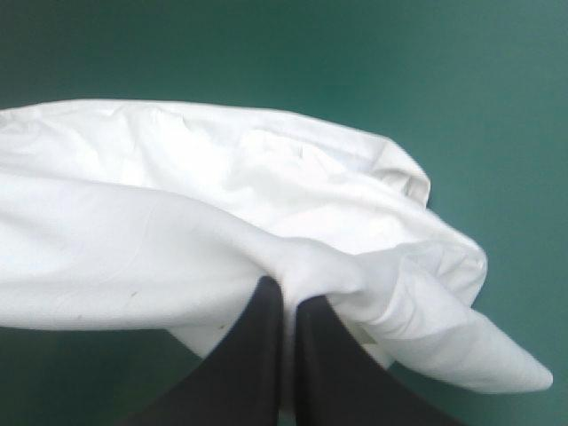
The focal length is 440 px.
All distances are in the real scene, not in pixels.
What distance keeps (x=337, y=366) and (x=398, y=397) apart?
0.48 inches

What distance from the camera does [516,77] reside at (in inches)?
14.15

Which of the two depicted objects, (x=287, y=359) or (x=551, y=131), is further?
(x=551, y=131)

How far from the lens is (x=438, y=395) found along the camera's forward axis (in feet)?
0.975

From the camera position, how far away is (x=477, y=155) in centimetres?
34.5

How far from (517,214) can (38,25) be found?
614 mm

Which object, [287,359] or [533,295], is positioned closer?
[287,359]

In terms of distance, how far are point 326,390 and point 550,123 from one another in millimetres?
342

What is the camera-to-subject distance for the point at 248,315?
9.5 centimetres

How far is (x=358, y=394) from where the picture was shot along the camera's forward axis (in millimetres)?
68

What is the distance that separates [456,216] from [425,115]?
92 mm

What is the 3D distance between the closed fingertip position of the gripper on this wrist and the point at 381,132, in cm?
28.3

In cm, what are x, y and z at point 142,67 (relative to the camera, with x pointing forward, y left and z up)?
(50.2, 16.0, 14.2)

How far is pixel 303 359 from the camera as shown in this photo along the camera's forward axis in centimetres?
8.2

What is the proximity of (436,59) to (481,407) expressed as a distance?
0.276m

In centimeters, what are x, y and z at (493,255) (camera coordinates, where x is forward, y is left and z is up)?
(31.6, -15.1, -4.5)

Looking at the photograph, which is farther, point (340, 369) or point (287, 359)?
point (287, 359)

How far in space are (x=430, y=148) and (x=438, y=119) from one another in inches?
1.08

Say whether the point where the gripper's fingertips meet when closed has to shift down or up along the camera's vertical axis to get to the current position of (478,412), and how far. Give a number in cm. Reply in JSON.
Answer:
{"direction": "down", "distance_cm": 11.1}

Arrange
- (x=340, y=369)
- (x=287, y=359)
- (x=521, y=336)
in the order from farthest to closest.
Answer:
(x=521, y=336) > (x=287, y=359) > (x=340, y=369)

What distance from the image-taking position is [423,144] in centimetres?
36.2

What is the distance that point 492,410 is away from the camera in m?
0.285

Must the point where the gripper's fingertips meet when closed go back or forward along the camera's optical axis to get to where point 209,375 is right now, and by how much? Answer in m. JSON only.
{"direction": "back", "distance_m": 0.050}

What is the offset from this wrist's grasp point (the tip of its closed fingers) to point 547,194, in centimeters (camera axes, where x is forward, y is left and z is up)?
(19.6, -18.9, 3.0)

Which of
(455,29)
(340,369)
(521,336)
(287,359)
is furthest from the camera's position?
(455,29)

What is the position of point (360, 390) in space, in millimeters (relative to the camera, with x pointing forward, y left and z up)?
(69, -12, -31)

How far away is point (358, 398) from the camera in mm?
67
